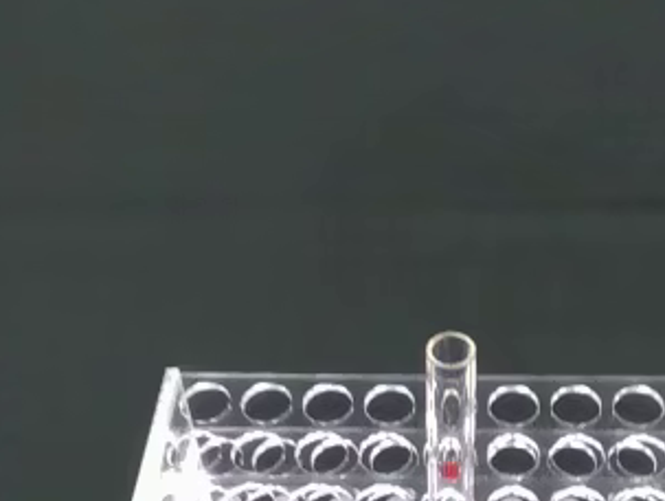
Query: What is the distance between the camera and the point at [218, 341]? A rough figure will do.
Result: roughly 65 cm
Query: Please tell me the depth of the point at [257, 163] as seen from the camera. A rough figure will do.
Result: roughly 75 cm
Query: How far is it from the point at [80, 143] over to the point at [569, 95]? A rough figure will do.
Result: roughly 28 cm
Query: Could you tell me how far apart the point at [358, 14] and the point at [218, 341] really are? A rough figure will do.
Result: roughly 29 cm
